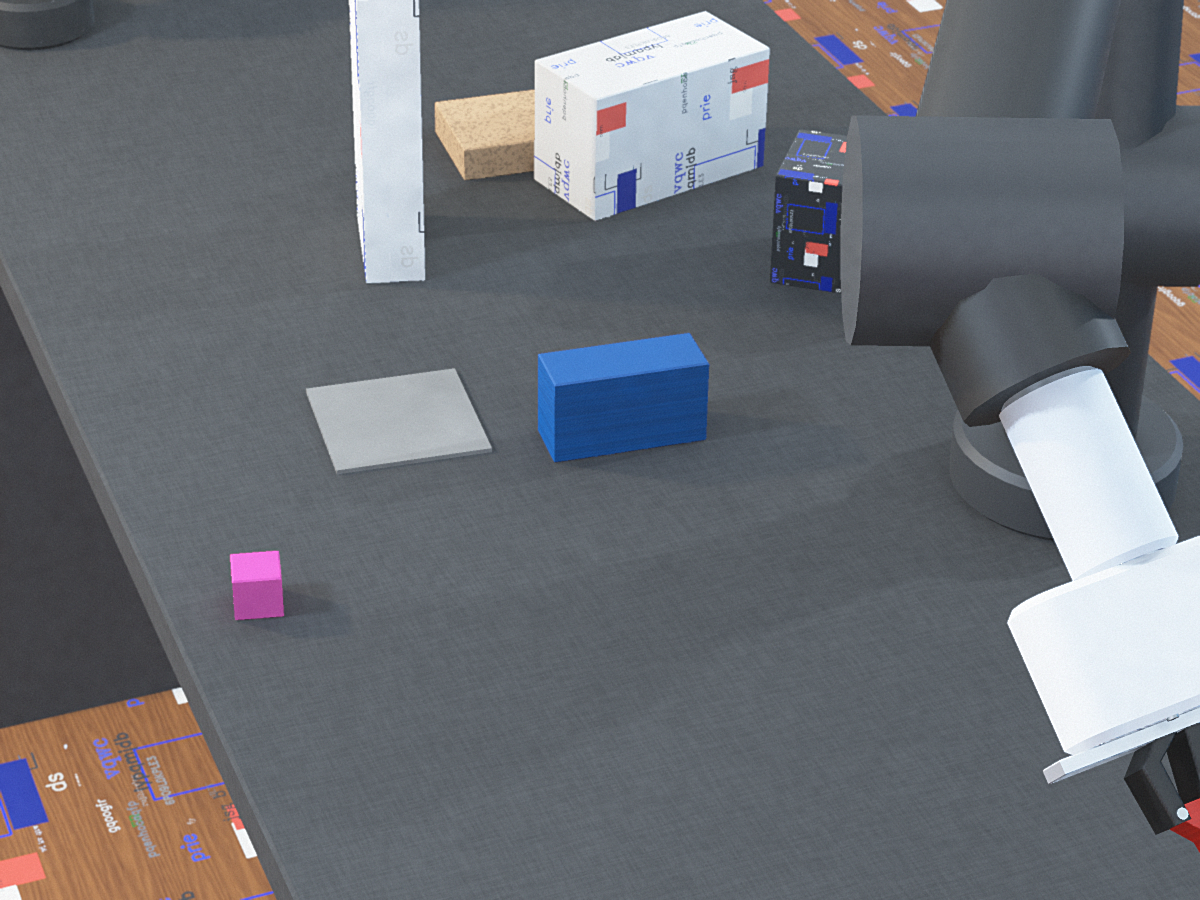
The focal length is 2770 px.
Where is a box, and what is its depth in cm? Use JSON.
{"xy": [650, 114], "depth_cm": 173.4}
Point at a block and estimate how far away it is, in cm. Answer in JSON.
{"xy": [257, 585], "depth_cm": 138.2}
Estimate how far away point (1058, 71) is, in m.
1.120
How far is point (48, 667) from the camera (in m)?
2.454
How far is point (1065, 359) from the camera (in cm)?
106.6
